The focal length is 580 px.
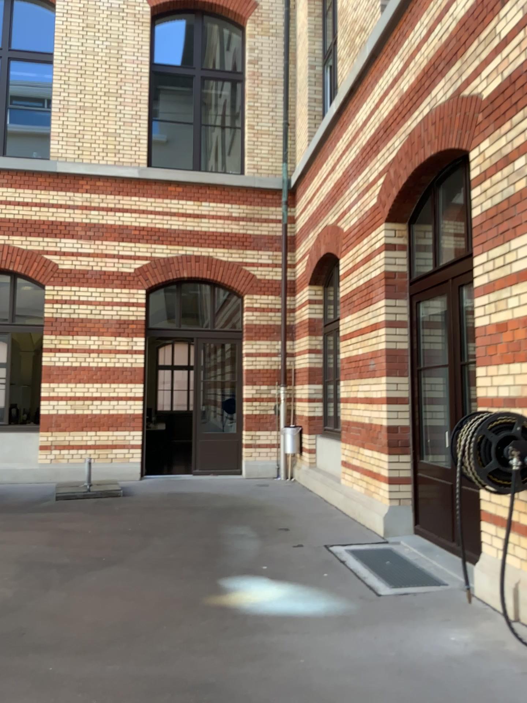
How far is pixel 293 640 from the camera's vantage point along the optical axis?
3.25 metres

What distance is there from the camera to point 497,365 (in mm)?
3947

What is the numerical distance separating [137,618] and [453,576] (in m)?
2.28

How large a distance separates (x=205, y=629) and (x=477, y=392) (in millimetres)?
2403

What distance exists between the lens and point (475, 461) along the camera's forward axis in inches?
129

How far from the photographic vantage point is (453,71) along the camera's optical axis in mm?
4555

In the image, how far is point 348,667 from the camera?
2.93 m

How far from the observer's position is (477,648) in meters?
3.10

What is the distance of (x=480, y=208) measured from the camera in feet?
13.3

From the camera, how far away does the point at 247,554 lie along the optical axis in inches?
193

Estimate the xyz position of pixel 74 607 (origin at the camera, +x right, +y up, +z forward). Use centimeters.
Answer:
(-124, -168, 379)

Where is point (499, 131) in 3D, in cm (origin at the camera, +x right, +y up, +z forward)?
(155, 144, 384)

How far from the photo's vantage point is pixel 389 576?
430cm

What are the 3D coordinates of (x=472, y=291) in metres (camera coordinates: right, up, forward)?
(1.49, 0.42, 4.17)
